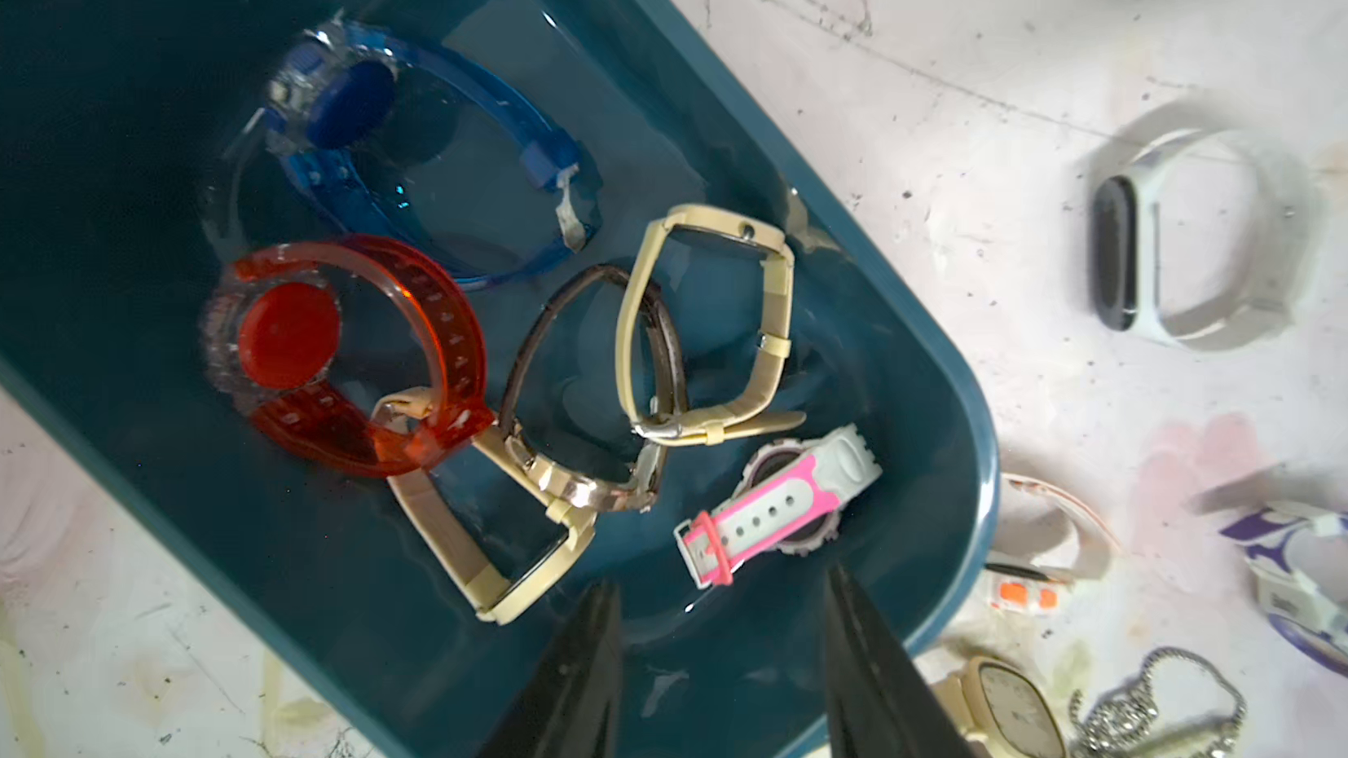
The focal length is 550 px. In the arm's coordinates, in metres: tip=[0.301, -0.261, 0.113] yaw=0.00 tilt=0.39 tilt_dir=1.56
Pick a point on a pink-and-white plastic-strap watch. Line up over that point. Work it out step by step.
Pink-and-white plastic-strap watch: pixel (777, 501)
Going straight down, the gripper lands at: (722, 435)
Error right in the image: about 0.015 m
Error up in the image: about -0.006 m
Image right, in the arm's axes = (cos(yaw), sin(yaw)) = (cos(0.00), sin(0.00)) = (1.000, 0.000)
Image up, in the arm's axes = (-sin(yaw), cos(yaw)) = (0.000, 1.000)
Move = error right * image right + error up * image up = 0.015 * (1.000, 0.000) + (-0.006) * (0.000, 1.000) = (0.015, -0.006) m
Goal = tip + move = (0.301, -0.261) + (0.015, -0.006) = (0.316, -0.267) m
Length of the move = sqrt(0.015^2 + (-0.006)^2) = 0.016 m
Lined up before the move (within 0.02 m)? 0.016 < 0.02, so yes
